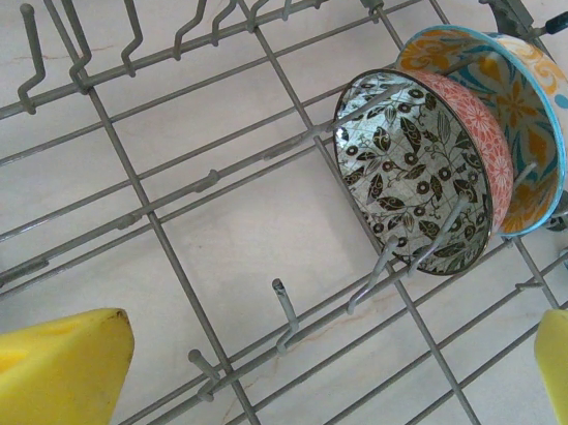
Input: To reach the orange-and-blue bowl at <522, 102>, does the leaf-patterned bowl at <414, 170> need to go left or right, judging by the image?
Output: Right
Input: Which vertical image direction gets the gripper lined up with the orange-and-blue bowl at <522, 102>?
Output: Up
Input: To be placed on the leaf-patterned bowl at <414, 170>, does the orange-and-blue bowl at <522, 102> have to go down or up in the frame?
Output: Down
